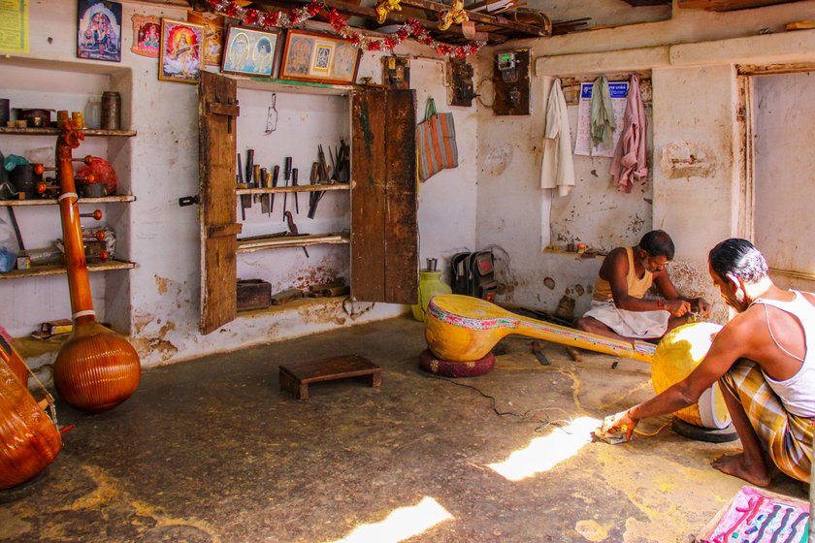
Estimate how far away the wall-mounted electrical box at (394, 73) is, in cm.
716.4
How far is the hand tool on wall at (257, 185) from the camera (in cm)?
656.6
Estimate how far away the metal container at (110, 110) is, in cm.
556.6
